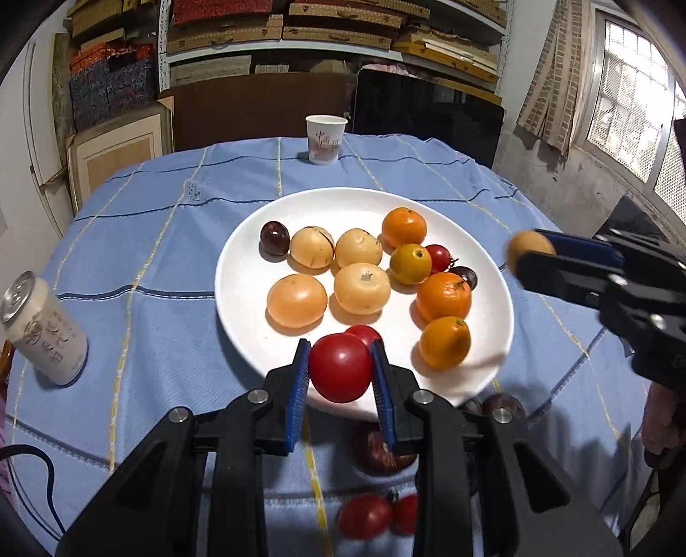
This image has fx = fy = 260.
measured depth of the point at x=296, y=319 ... 0.184 metres
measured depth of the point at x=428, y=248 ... 0.243 metres
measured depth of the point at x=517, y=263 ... 0.098 metres
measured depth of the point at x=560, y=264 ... 0.081 metres
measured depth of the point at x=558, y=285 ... 0.084 metres
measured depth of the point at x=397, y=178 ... 0.431 metres
